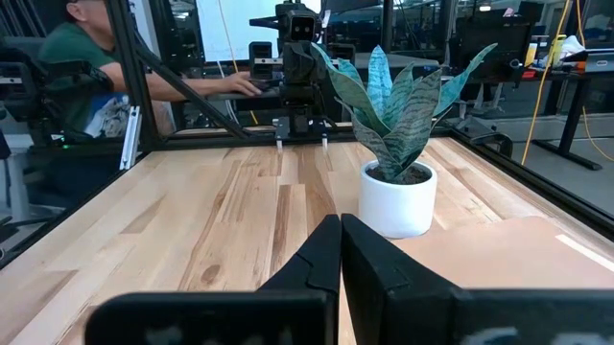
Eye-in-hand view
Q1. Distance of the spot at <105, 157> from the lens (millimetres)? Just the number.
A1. 751

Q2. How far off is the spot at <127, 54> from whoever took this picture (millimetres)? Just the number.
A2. 646

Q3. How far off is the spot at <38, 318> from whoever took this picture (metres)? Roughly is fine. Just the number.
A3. 0.29

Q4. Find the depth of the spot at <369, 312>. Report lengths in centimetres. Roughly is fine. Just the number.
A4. 7

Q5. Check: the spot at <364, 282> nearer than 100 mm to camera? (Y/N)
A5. Y

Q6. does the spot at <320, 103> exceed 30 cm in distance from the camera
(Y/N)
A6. Y

